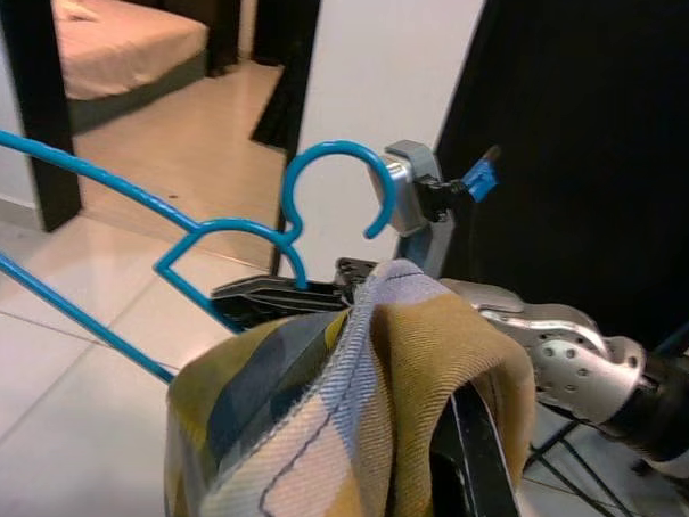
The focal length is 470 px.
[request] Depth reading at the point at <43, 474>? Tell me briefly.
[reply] 88.1 cm from the camera.
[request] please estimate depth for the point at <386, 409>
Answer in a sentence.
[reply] It's 7.1 cm away.
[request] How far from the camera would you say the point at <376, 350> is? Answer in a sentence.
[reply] The point at <376, 350> sits about 7.7 cm away.
